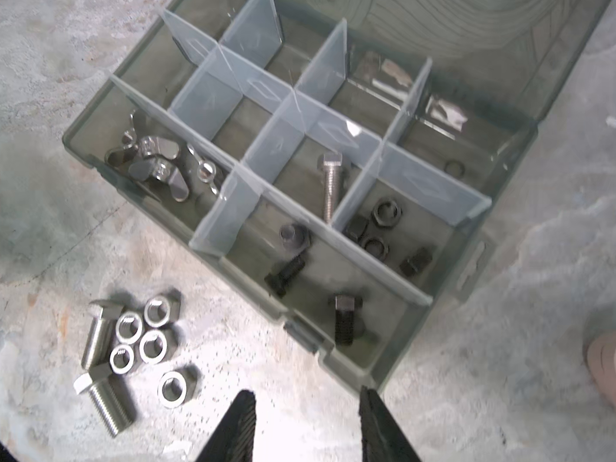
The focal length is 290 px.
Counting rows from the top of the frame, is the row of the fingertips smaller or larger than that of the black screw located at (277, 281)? The row number is larger for the fingertips.
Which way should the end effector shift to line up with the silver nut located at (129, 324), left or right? Going by the photo, left.
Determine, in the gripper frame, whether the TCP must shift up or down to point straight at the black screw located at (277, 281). For pointing at the black screw located at (277, 281), the required vertical shift in the end effector's frame is down.
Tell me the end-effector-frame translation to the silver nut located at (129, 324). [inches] In the gripper frame, the offset from the fingertips to the silver nut located at (129, 324) is 5.6 in left, 3.3 in down and 5.0 in forward.
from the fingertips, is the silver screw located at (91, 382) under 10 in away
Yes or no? Yes
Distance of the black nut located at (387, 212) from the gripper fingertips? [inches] About 6.5 in from the black nut located at (387, 212).
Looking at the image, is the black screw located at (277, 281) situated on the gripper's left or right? Should be left.
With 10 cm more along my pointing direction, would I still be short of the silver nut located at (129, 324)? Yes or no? Yes
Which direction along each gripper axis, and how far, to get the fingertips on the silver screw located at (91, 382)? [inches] Using the gripper's own axes, the move from the fingertips to the silver screw located at (91, 382) is 6.1 in left, 4.0 in down and 3.5 in forward.
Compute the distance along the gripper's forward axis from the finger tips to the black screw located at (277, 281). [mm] 122 mm or so.
